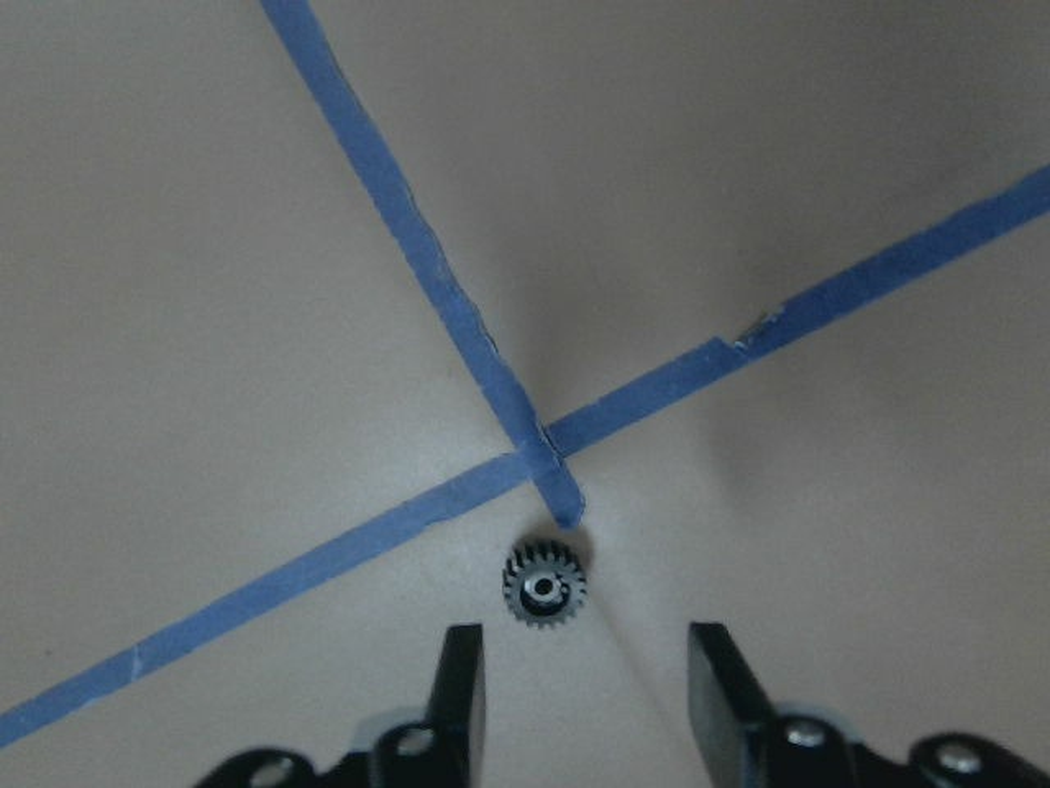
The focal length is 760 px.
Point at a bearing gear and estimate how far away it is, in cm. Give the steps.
Pixel: (545, 583)
Edge pixels: (539, 542), (549, 624)
Size in pixels = √((549 − 539)² + (624 − 542)²) = 83 px
True size ≈ 2.5 cm
Depth = focal length × true size ÷ size in pixels = 760 × 2.5 ÷ 83 = 22.9 cm
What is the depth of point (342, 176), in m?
0.221
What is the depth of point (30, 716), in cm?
26.8
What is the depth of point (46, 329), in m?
0.242
